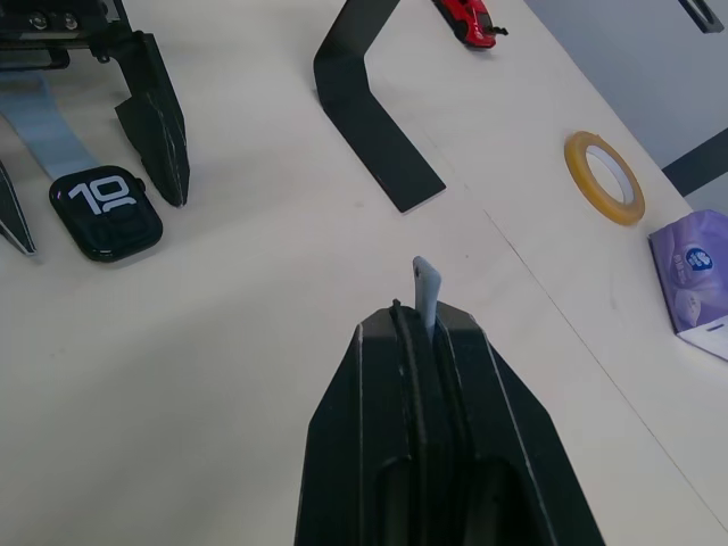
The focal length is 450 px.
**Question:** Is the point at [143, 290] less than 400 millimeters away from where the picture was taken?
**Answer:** Yes

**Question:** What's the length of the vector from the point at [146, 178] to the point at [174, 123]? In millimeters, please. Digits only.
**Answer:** 29

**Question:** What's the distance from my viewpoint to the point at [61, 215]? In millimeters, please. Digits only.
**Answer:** 179

